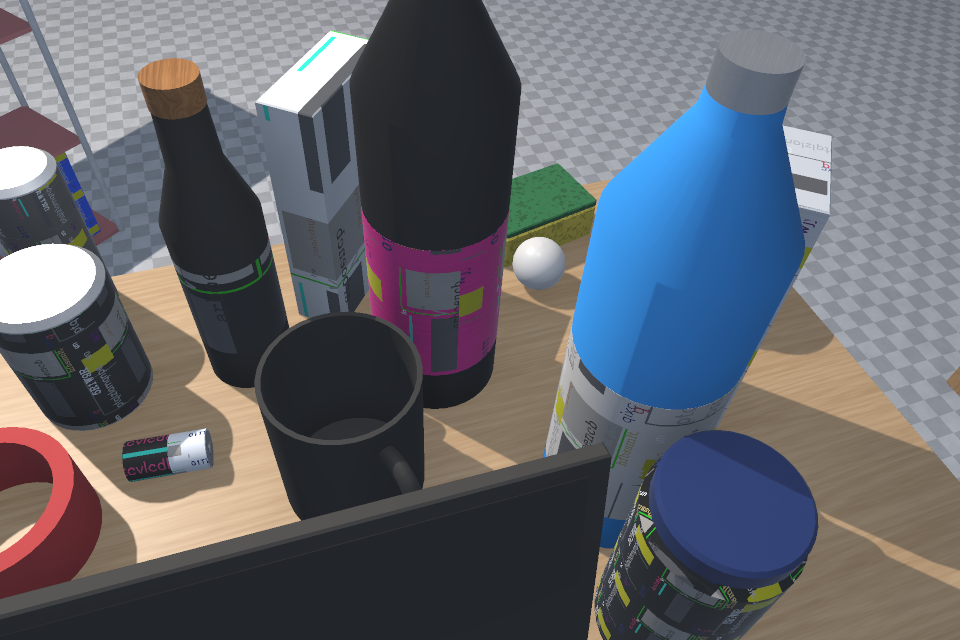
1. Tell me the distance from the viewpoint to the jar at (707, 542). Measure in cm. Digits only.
30.6
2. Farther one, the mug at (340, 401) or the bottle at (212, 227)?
mug
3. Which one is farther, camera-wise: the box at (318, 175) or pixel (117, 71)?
pixel (117, 71)
